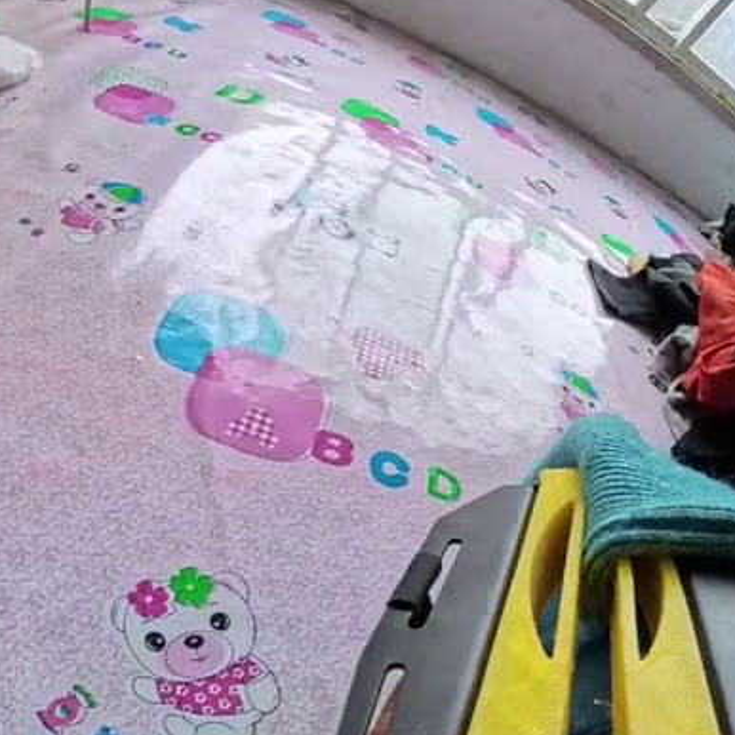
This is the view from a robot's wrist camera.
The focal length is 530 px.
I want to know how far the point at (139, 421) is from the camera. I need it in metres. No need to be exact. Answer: Estimated at 0.50 m.
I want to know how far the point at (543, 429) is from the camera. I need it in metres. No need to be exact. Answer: Estimated at 0.67 m.
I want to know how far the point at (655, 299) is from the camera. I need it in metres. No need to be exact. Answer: Estimated at 1.02 m.
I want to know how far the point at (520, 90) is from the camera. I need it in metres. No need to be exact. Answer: Estimated at 1.88 m.
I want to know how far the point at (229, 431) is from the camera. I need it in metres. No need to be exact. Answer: Estimated at 0.52 m.
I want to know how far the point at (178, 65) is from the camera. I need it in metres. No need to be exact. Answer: Estimated at 1.04 m.
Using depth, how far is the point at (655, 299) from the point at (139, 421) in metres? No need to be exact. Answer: Around 0.98 m, point to point.
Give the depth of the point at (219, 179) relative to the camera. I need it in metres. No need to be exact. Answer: It's roughly 0.80 m from the lens.
